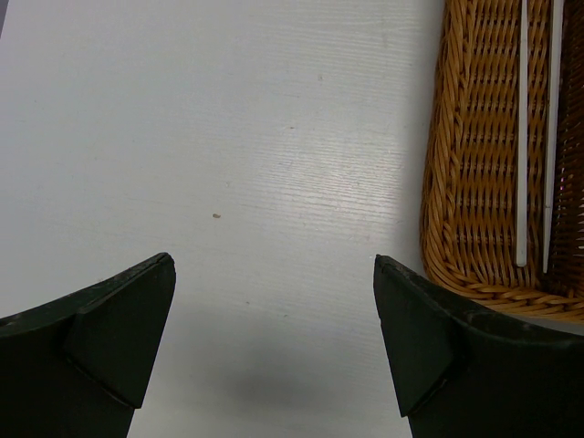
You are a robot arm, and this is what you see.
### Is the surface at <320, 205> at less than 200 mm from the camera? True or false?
false

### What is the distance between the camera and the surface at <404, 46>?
309 mm

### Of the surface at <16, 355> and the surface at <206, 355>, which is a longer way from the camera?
the surface at <206, 355>

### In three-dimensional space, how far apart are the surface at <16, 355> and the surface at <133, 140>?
296 mm

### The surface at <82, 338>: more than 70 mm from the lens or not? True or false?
true

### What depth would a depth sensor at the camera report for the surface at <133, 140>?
328 mm

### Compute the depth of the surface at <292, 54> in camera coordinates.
319 mm

